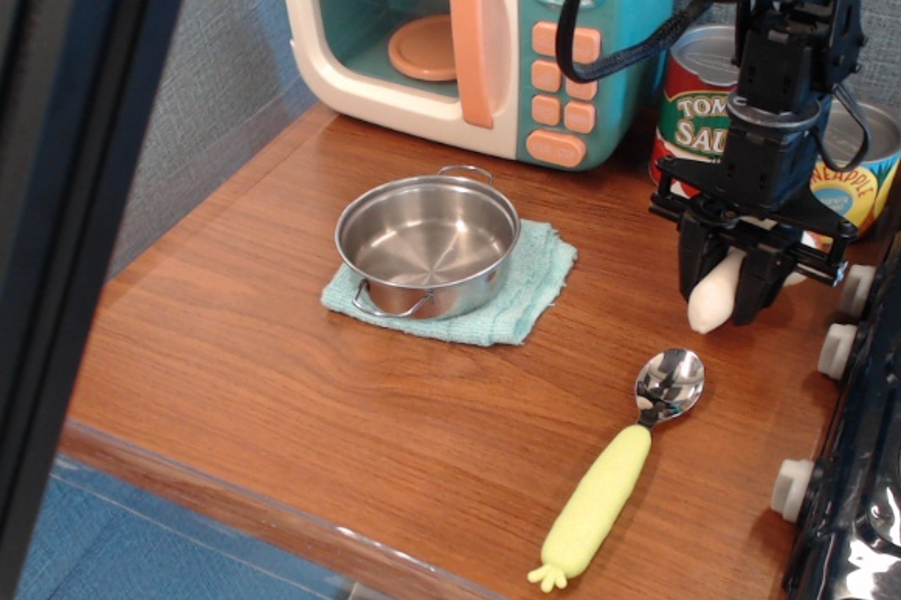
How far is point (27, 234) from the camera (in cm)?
15.3
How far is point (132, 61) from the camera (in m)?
0.154
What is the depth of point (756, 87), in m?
0.405
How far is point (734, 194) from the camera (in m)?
0.439
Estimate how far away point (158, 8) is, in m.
0.154
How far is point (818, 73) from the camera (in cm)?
39.8
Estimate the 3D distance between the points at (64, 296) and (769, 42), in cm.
32.1
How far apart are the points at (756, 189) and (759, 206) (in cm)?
0.8
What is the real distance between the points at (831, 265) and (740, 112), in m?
0.083
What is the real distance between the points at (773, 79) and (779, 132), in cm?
2.3
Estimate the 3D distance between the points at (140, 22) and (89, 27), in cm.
0.9
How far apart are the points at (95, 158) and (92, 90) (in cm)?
1.1
